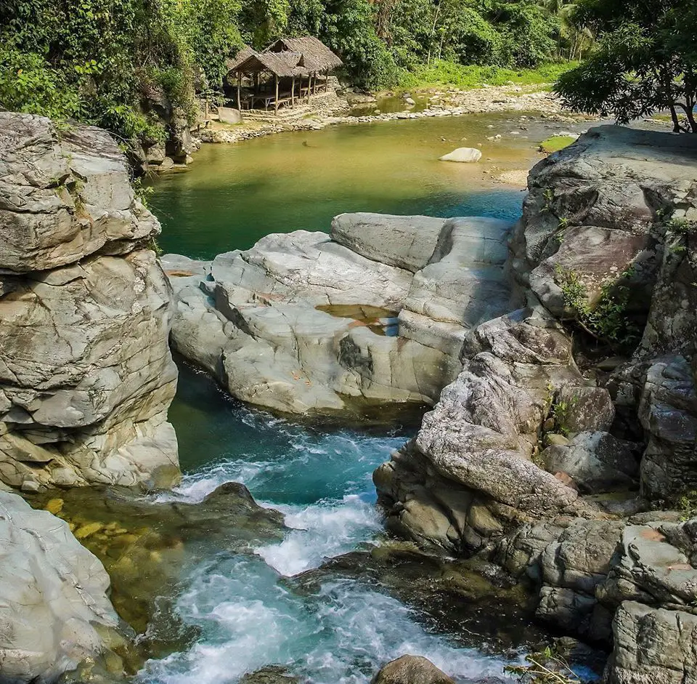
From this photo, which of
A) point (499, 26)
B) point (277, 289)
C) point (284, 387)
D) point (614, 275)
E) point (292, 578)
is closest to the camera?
point (292, 578)

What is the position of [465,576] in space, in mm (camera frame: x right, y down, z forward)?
(1506, 3030, 10117)

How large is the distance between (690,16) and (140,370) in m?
12.7

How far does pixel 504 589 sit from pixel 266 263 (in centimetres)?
1139

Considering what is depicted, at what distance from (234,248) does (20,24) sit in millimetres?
8785

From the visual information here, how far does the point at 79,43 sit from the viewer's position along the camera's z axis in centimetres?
2361

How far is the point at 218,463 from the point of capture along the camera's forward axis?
14.2 m

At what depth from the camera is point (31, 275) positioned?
11500 mm

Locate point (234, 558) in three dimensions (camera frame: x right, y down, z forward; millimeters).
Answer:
(-1575, 2979, 10781)

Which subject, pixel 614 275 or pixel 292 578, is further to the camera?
pixel 614 275

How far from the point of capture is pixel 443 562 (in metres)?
10.6

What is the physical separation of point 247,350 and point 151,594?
7359mm

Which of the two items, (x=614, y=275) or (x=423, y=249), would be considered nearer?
(x=614, y=275)

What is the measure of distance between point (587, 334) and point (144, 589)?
7.92m

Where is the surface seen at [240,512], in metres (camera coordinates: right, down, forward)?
(-1.65, 2.61, 11.97)

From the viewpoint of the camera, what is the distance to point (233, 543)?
11117mm

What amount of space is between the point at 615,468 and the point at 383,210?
1765 cm

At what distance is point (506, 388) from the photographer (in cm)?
1168

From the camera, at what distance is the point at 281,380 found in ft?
52.4

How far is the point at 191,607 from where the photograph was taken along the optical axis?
32.2ft

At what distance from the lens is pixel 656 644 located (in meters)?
7.29

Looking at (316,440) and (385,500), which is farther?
(316,440)

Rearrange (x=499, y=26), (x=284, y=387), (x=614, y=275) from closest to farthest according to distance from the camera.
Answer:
(x=614, y=275), (x=284, y=387), (x=499, y=26)
